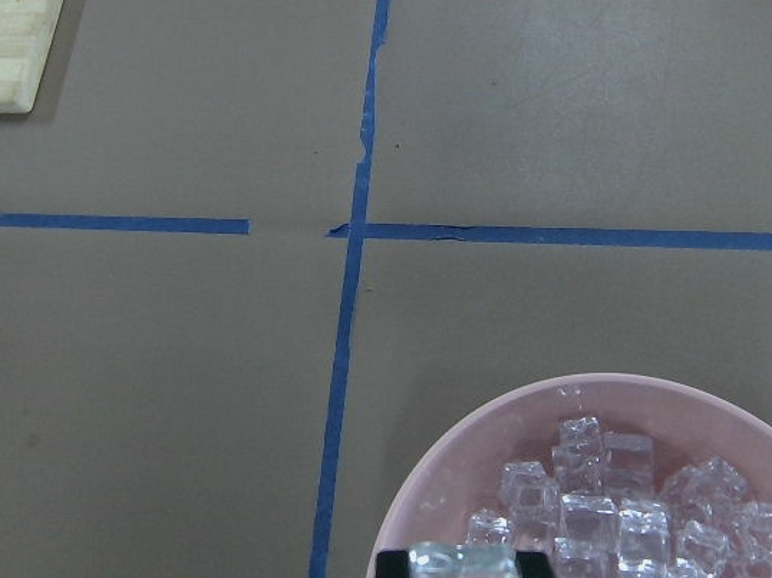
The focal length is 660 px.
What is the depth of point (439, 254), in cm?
40.6
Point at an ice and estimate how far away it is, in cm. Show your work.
Location: (587, 517)
Edge pixels: (562, 521), (617, 524)
Span in pixels = sqrt((617 - 562)^2 + (524 - 521)^2) = 55 px
Actual span: about 2.5 cm
Distance from the camera = focal length * actual span / span in pixels = 660 * 2.5 / 55 = 30.0 cm
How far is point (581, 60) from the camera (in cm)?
42.7
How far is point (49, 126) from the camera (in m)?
0.483
